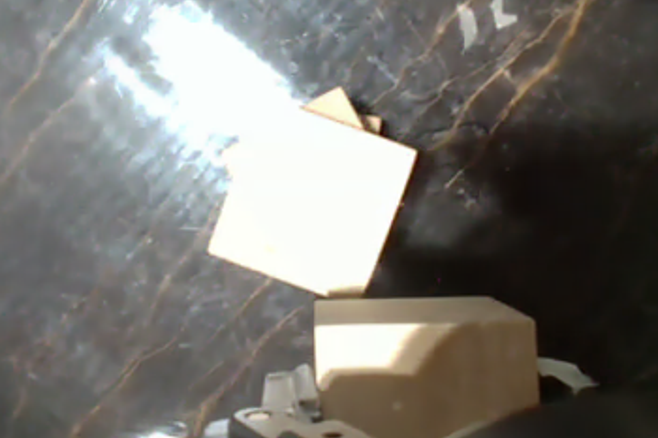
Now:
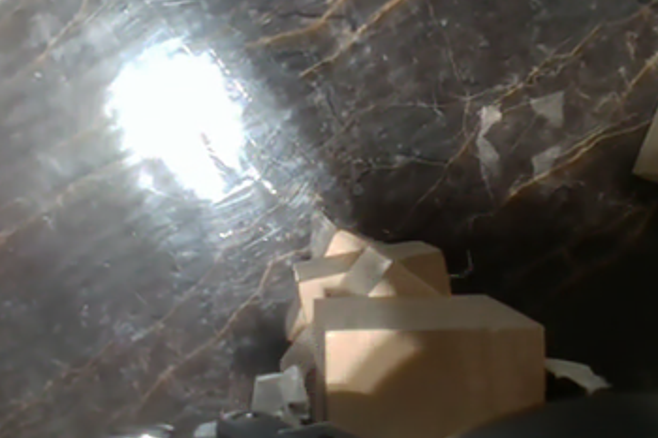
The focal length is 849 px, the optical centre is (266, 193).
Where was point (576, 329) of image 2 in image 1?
[533, 143]
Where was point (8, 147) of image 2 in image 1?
out of view
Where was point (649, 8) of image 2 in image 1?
out of view
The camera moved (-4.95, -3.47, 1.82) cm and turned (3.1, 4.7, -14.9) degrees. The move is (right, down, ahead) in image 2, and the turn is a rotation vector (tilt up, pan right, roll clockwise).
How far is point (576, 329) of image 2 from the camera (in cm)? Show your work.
Same point in image 1: (533, 143)
Lens distortion: small
With the camera's turn undone = (533, 143) rotated by (-3.1, -4.7, 14.9) degrees = (457, 249)
Disparity in x = 457 - 576 = -119 px
Pixels from centre = 457 - 266 = 191 px
Depth = (focal length * move right - pixels from centre * move ahead) / disparity = (849 * (-4.95) - 191 * 1.82) / (-119) = (-4202.55 - 347.62) / (-119) = -4550.17 / (-119) = 38.2 cm
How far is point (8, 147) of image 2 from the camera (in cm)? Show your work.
Same point in image 1: out of view, so can't triangulate
Depth by eye ≈ 38.0 cm
